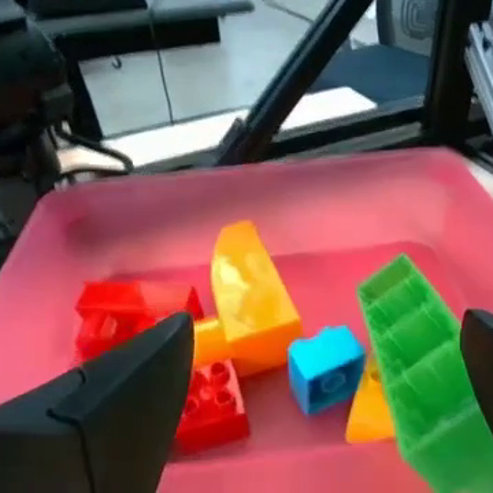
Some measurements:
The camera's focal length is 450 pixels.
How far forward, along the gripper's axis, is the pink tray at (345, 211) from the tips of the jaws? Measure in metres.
0.197m forward.

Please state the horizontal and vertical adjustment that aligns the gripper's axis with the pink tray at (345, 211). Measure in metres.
You'd move 0.027m right and 0.023m down.

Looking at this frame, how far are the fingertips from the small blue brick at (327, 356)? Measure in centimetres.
Close to 10.1cm.

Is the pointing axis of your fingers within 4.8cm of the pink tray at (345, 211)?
Yes

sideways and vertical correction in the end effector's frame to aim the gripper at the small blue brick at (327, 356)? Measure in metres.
The gripper should go 0.007m right and 0.061m down.

